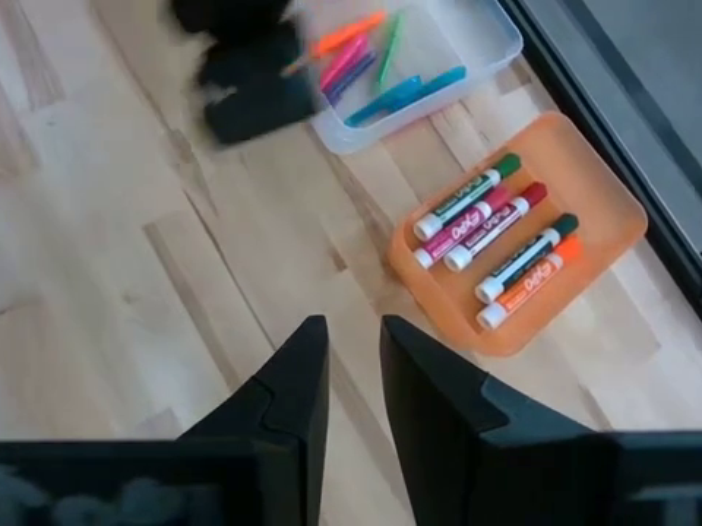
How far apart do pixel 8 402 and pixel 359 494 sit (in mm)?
267

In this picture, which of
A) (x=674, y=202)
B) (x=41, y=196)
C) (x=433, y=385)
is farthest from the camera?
(x=674, y=202)

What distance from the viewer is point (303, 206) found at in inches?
15.98

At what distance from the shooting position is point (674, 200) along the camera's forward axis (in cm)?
159.2

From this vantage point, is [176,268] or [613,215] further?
[613,215]

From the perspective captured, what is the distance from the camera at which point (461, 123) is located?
0.46 metres

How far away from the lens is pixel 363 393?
1.262 ft

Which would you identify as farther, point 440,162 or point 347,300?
point 440,162

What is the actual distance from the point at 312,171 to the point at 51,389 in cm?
26.5

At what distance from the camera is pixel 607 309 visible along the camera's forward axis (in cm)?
44.8

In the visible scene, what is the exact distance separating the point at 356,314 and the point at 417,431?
12.18 inches

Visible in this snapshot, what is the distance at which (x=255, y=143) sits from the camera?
408 millimetres

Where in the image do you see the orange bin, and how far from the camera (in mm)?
[613,219], 421 mm

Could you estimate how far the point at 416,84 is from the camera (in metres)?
0.45

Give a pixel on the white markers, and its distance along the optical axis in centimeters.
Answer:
[490, 234], 41.7 centimeters

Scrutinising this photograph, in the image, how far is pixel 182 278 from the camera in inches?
14.62

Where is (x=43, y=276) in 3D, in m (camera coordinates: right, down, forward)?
(-0.235, 0.011, 0.348)

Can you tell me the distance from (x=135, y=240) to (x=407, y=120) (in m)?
0.25

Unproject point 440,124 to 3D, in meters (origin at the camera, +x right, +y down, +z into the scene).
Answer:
(0.083, -0.129, 0.451)
